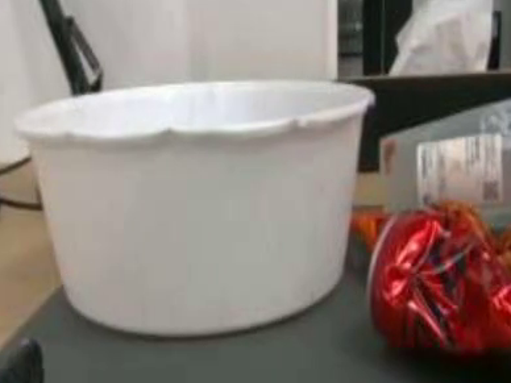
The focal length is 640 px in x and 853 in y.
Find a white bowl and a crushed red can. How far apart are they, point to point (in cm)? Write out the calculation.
White bowl: pixel (195, 196), depth ≈ 32.4 cm
Crushed red can: pixel (445, 295), depth ≈ 29.3 cm
Difference in the image plane ≈ 12.2 cm
Depth difference = 32.4 − 29.3 = 3.1 cm
Straight-line distance = √(difference in the image plane² + depth difference²) = √(12.2² + 3.1²) = 12.6 cm
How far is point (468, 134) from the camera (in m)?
0.458
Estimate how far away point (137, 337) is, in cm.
36.1
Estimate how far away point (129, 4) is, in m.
0.801
